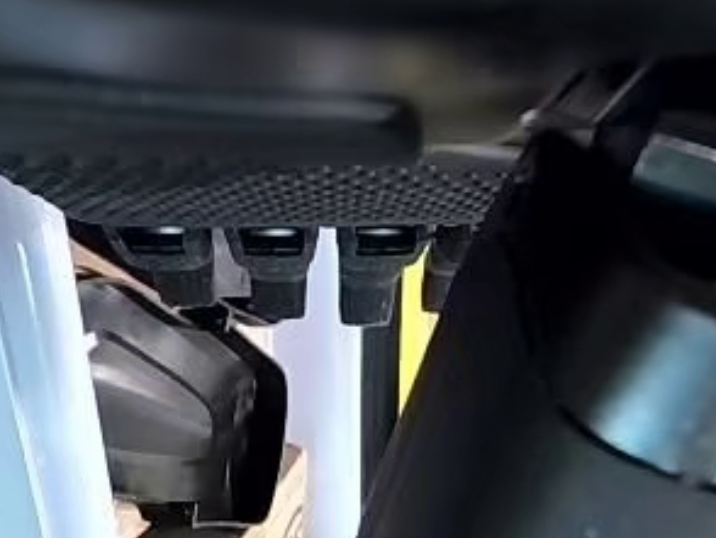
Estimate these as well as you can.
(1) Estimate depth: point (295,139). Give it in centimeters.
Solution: Roughly 6.4 centimeters.
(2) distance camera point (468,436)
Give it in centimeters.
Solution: About 7.1 centimeters.
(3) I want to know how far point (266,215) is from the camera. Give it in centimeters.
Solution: It's about 9.7 centimeters away.
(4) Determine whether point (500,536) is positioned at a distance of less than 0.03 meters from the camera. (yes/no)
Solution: No.
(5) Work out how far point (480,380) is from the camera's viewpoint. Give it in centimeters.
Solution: Point (480,380) sits about 7.0 centimeters away.
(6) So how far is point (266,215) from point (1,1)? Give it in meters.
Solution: Approximately 0.045 meters.
